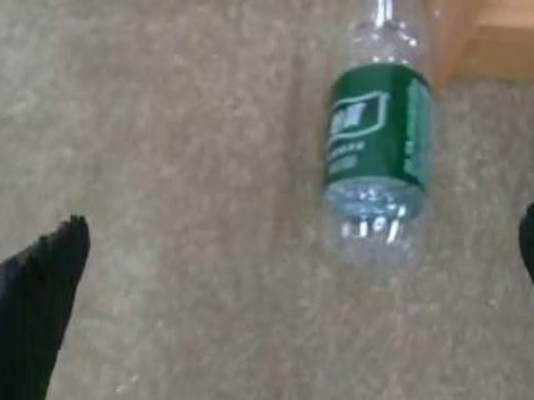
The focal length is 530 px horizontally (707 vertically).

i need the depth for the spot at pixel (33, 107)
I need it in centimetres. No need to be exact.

38 cm

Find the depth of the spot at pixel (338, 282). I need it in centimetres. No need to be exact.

35 cm

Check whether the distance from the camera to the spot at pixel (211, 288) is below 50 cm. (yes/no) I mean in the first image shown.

yes

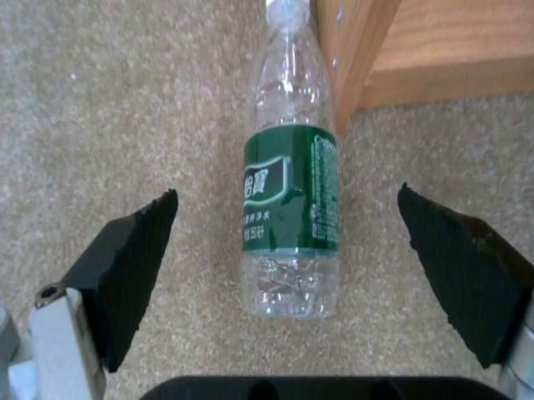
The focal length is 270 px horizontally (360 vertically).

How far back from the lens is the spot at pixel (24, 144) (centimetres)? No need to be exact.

24 cm

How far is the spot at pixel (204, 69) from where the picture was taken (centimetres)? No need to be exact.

24 cm

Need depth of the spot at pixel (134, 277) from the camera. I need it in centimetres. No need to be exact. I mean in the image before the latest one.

35 cm

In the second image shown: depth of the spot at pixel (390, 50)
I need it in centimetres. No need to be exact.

16 cm

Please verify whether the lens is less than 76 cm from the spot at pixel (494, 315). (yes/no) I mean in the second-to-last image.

yes

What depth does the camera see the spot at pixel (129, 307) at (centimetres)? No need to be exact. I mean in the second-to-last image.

35 cm

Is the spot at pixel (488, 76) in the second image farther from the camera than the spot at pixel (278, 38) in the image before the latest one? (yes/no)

no

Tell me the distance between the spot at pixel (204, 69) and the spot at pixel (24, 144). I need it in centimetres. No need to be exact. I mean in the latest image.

17 cm

